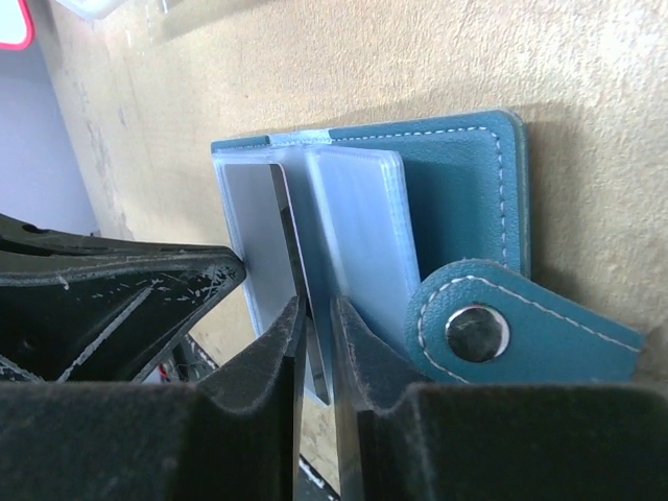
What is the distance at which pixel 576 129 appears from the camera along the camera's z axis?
79 mm

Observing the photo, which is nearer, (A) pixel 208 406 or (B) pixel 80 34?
(A) pixel 208 406

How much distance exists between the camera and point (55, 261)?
0.510 ft

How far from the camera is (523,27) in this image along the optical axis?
81 millimetres

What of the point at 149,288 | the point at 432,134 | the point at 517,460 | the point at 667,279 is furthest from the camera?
the point at 149,288

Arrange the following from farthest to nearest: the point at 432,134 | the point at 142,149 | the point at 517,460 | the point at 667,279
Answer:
the point at 142,149
the point at 432,134
the point at 667,279
the point at 517,460

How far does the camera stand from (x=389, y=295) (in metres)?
0.119

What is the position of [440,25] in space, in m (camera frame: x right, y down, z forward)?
(0.022, -0.046, 0.094)

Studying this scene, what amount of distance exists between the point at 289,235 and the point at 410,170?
0.059 m

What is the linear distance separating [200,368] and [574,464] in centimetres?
37.9

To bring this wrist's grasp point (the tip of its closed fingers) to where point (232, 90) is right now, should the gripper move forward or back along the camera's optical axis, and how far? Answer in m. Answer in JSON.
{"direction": "forward", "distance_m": 0.028}

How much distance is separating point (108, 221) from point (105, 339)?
0.439m

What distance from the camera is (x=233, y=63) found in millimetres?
170

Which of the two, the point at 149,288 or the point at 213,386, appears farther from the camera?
the point at 149,288

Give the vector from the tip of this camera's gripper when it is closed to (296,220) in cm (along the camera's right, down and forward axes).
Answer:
(-0.7, -2.8, 0.1)

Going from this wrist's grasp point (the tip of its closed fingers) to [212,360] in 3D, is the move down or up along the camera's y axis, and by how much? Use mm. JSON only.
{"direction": "down", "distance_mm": 66}

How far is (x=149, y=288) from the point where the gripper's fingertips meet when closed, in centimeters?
6.5

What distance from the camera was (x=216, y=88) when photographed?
0.618ft

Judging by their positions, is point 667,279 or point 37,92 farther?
point 37,92

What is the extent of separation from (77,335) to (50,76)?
1.797 ft

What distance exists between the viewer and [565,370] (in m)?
0.084

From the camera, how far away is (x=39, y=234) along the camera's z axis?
0.558ft

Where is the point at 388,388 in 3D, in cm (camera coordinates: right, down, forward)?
(0.9, 2.3, 7.5)

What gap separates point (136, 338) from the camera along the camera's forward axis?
172 mm

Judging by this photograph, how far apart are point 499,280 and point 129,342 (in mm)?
142

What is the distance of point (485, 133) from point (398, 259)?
3.6 centimetres

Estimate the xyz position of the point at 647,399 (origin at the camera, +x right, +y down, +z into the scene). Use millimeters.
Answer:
(24, 11, 34)
